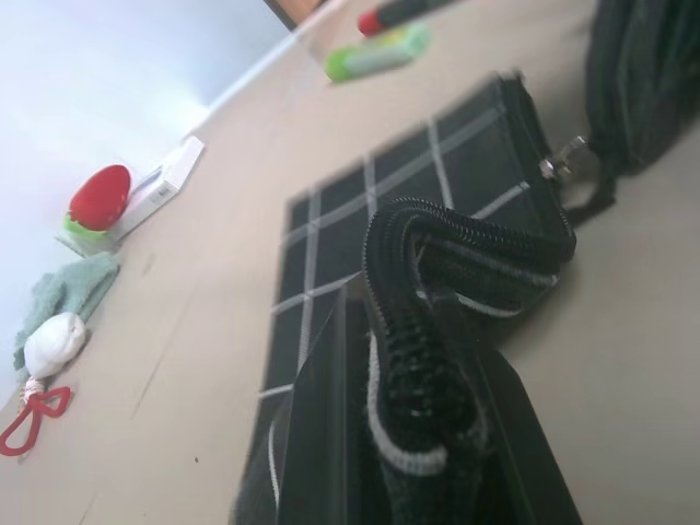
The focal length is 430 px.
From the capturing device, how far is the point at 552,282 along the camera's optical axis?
10.7cm

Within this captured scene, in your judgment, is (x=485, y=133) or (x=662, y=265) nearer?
(x=662, y=265)

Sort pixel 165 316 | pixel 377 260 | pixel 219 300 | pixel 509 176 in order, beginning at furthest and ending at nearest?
pixel 165 316 → pixel 219 300 → pixel 509 176 → pixel 377 260

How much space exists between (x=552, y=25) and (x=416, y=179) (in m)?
0.099

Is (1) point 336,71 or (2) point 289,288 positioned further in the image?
(1) point 336,71

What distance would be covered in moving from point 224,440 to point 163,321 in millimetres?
161

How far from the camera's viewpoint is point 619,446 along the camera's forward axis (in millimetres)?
85

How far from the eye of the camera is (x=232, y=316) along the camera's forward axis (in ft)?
0.795

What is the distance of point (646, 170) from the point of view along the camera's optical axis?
11.6 cm

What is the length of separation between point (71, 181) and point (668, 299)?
0.735 m

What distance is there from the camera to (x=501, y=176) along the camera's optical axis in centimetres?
13.0

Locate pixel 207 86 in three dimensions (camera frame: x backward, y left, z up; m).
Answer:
(-0.860, 0.282, 0.358)

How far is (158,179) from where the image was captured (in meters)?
0.572

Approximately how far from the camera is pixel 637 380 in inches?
3.52

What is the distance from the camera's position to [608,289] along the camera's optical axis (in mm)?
103

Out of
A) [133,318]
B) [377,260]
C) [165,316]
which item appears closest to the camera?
[377,260]

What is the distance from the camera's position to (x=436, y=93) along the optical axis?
0.228 metres

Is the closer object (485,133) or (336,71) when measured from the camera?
(485,133)

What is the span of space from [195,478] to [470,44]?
0.254 meters

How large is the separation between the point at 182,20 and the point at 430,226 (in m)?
0.965

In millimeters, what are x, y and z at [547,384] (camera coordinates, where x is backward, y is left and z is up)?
(-100, -46, -28)

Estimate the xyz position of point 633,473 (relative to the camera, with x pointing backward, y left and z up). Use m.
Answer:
(-0.081, -0.054, -0.039)
